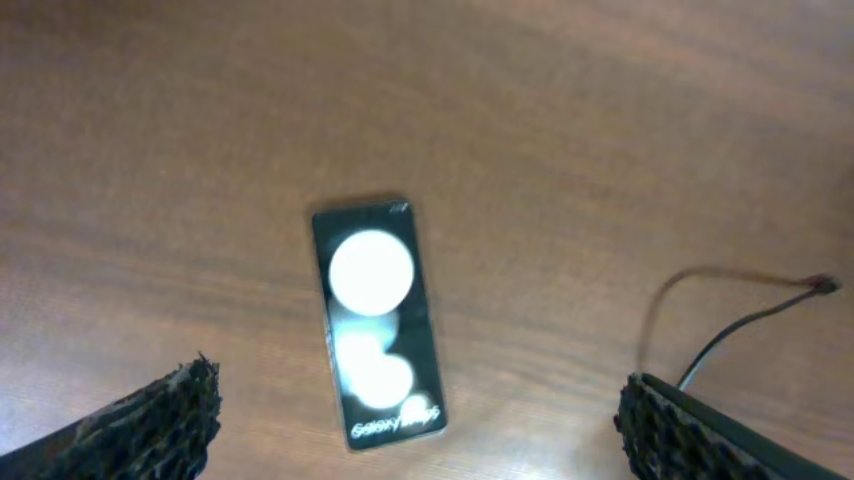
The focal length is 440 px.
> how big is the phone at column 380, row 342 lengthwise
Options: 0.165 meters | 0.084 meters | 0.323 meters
0.165 meters
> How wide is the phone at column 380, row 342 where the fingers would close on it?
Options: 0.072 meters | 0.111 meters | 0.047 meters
0.072 meters
